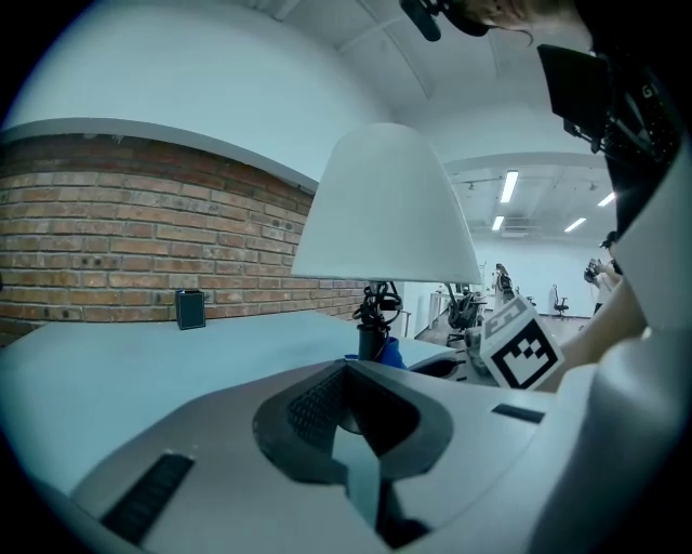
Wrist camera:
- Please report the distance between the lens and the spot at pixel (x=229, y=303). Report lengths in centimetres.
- Roughly 61.2cm.
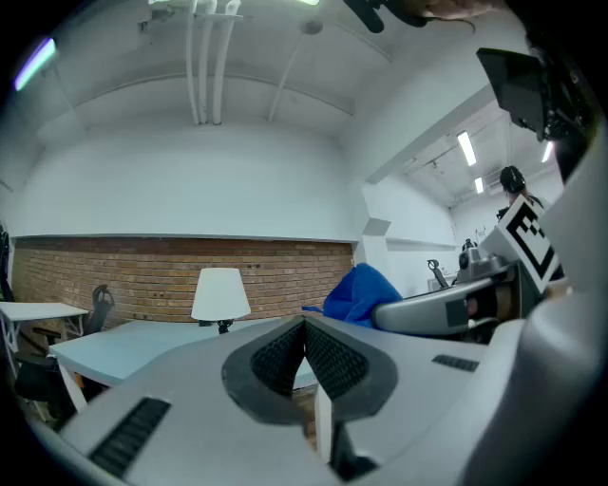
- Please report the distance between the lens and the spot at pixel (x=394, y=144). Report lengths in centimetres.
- Roughly 119.5cm.
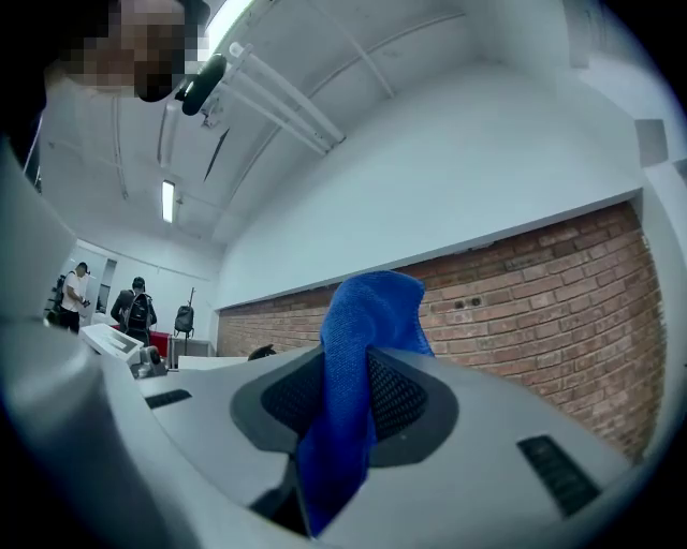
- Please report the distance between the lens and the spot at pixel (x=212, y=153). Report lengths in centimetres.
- Roughly 133.6cm.
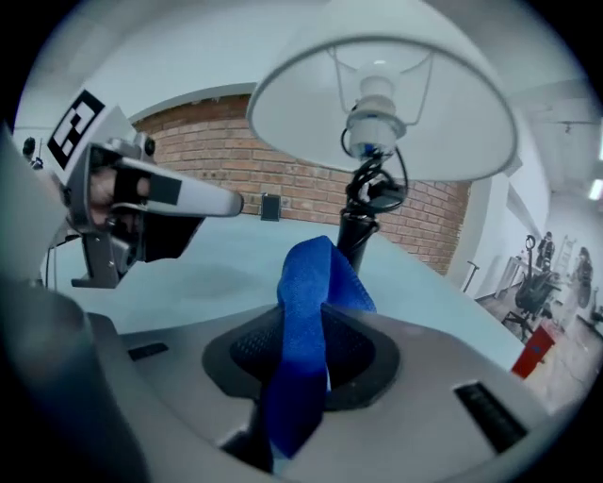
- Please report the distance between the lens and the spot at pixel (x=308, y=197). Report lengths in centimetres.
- Roughly 77.3cm.
